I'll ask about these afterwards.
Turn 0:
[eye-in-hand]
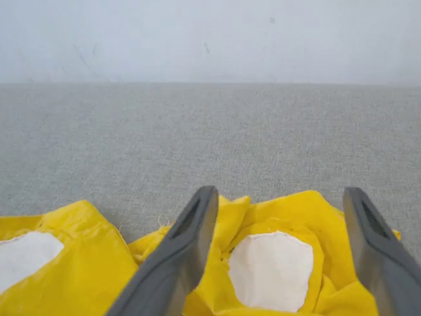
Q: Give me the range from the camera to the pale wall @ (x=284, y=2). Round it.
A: The pale wall @ (x=284, y=2) sits about 49 cm away.
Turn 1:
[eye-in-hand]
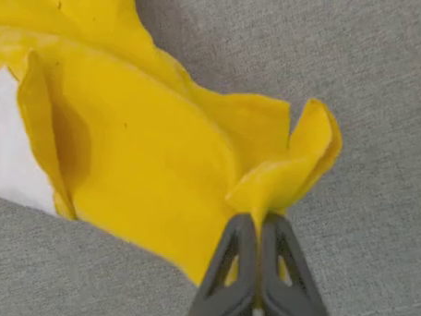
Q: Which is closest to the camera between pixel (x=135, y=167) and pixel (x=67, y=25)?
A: Pixel (x=135, y=167) sits closer.
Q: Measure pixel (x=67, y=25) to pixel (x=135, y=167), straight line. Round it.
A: That's roughly 9 cm.
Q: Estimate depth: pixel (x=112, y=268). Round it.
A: Estimated at 20 cm.
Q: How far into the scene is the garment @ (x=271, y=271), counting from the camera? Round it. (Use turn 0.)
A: Estimated at 21 cm.
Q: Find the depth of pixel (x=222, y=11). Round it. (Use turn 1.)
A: Close to 20 cm.
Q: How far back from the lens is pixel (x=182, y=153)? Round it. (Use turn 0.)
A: 34 cm from the camera.
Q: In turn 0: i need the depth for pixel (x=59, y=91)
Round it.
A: I'd estimate 53 cm.
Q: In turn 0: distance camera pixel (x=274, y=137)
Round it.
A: 33 cm or so.
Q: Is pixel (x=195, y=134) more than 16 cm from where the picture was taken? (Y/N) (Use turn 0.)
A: Y.
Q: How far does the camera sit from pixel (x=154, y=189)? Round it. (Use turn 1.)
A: Roughly 15 cm.
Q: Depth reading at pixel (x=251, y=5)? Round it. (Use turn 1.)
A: About 19 cm from the camera.
